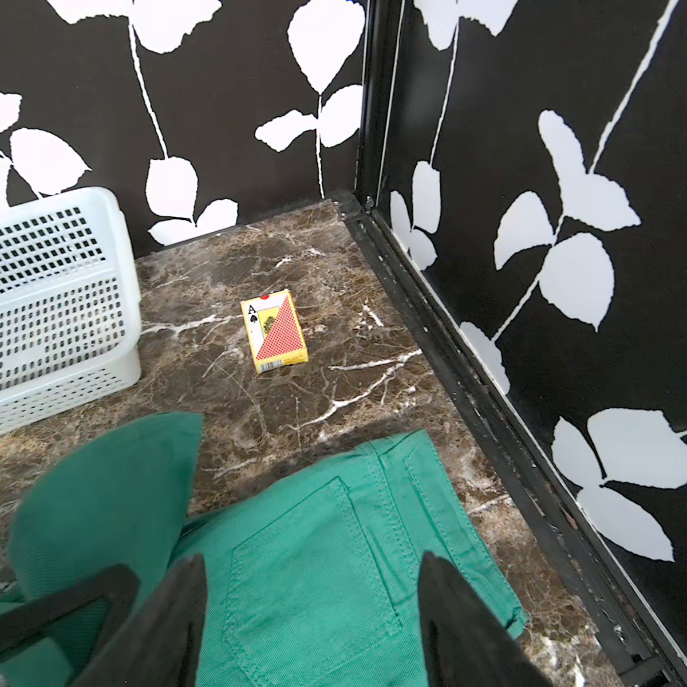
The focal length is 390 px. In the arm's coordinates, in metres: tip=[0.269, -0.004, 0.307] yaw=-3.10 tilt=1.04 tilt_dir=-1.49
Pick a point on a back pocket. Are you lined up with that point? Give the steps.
Back pocket: at (298, 602)
Where the gripper would land, going straight down: (330, 604)
Error right in the image ≈ -0.027 m
Error up in the image ≈ 0.001 m
Image right, in the arm's axes = (cos(yaw), sin(yaw)) = (cos(-3.10), sin(-3.10)) = (-0.999, -0.042)
Image up, in the arm's axes = (-sin(yaw), cos(yaw)) = (0.042, -0.999)
Move = error right * image right + error up * image up = -0.027 * (-0.999, -0.042) + 0.001 * (0.042, -0.999) = (0.027, 0.000) m
Goal = tip + move = (0.269, -0.004) + (0.027, 0.000) = (0.296, -0.004) m
Length of the move = sqrt(0.027^2 + 0.000^2) = 0.027 m
Lined up (within 0.02 m)? 0.027 >= 0.02, so no
